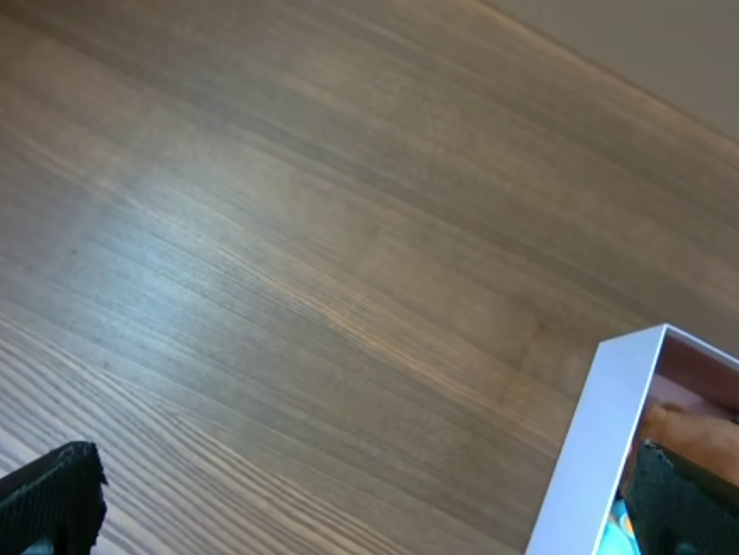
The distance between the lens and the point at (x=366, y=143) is 51.4 centimeters.
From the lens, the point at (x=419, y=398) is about 45.4 centimeters away.
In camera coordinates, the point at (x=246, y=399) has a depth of 43.5 centimeters.
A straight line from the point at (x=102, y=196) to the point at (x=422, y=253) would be 28.0 centimeters long.
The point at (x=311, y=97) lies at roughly 51.9 centimeters from the camera.
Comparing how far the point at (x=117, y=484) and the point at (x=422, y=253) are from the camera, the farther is the point at (x=422, y=253).
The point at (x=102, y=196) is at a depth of 46.5 centimeters.
